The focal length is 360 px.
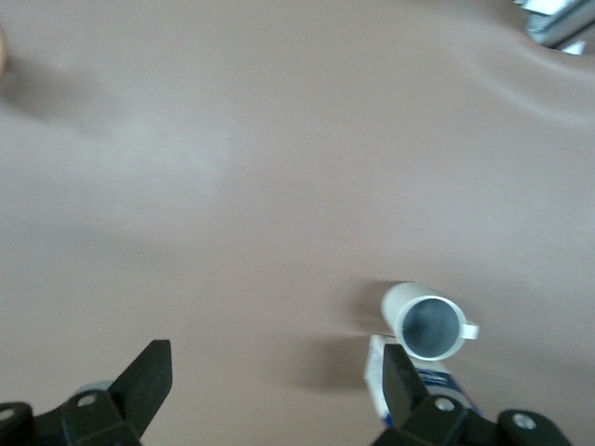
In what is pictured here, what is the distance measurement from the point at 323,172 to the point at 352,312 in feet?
0.702

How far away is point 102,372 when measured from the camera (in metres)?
0.553

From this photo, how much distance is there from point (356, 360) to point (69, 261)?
0.462 metres

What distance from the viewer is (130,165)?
0.532 meters

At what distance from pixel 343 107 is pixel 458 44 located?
189mm

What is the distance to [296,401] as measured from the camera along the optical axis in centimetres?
55.2

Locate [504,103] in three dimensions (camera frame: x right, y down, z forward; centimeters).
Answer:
(29.7, -18.0, 52.0)

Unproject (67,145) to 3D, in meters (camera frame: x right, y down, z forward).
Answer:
(-0.347, -0.122, 0.532)

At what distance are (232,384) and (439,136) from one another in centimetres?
48.5

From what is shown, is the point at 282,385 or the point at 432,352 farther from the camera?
the point at 282,385

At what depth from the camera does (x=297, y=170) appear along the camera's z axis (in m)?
0.529

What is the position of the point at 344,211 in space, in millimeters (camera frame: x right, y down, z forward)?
(65, -23, 532)

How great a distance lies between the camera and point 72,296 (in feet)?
1.792

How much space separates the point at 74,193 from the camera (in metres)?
0.536

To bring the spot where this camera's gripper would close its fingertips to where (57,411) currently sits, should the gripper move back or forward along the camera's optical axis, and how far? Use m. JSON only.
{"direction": "back", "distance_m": 0.057}

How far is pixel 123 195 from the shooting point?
53.5cm

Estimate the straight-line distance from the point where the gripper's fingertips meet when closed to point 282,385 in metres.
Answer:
0.427

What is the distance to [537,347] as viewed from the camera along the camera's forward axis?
542 millimetres

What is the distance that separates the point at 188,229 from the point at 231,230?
66mm

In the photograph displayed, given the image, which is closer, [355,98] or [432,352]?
[432,352]

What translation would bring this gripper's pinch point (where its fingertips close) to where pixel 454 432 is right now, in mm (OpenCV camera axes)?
(50, -9, -71)

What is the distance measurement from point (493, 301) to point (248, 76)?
19.40 inches

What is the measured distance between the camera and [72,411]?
99 mm

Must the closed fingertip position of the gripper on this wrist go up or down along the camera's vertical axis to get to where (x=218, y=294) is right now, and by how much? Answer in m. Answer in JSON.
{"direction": "down", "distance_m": 0.039}
